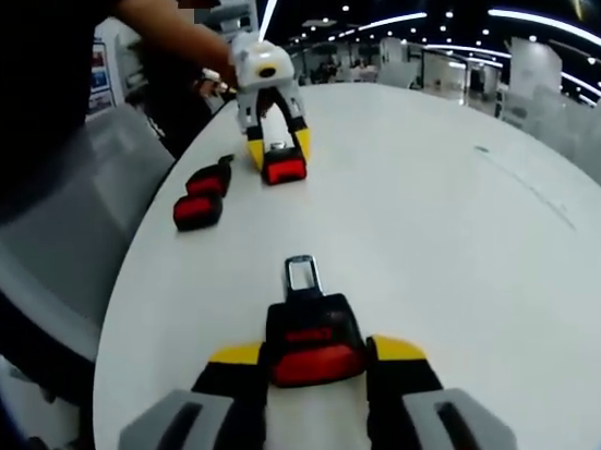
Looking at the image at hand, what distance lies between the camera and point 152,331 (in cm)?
13.5

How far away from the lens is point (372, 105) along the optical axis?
664 mm

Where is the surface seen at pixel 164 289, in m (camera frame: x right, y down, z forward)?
(-0.119, 0.054, 0.168)

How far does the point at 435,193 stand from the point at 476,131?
450 mm

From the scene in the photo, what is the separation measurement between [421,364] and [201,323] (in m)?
0.14

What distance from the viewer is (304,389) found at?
0.10 m

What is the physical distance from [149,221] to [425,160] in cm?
40.4

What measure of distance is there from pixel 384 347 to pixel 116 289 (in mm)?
242

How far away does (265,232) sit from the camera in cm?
21.1

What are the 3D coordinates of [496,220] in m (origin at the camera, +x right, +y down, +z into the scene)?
(0.213, -0.009, 0.183)

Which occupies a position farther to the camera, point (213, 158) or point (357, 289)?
point (213, 158)

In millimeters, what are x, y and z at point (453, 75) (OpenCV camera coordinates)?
(3585, -3693, 3723)

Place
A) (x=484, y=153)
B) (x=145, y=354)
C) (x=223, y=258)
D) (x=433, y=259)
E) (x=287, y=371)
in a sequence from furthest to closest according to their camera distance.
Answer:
1. (x=484, y=153)
2. (x=223, y=258)
3. (x=433, y=259)
4. (x=145, y=354)
5. (x=287, y=371)

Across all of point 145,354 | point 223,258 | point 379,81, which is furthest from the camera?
point 379,81

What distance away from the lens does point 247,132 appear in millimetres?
296

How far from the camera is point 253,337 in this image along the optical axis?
0.13 metres

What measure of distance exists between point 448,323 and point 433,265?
5.1cm

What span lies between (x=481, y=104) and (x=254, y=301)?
5.88 meters

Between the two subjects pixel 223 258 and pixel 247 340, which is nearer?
pixel 247 340

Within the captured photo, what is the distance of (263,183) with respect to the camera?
289 millimetres

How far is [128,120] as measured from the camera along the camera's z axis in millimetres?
333

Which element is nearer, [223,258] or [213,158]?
[223,258]

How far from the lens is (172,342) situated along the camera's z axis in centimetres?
12.9
